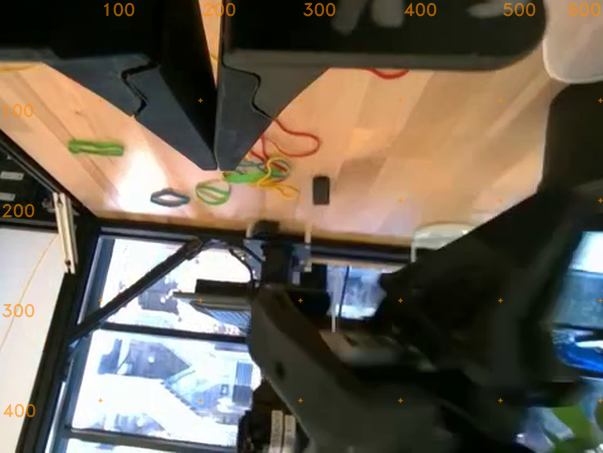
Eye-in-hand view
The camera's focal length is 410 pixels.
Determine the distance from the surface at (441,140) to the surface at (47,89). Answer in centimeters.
40.7
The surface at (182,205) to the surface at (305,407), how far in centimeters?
57.6
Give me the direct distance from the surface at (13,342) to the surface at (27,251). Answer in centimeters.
69.5
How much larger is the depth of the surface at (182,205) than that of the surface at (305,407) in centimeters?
53.3
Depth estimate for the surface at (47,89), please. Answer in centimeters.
38.7
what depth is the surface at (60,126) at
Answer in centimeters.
45.2
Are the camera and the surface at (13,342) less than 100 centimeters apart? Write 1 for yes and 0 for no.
0
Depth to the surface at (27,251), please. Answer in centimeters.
299.4
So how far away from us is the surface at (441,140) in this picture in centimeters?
43.3
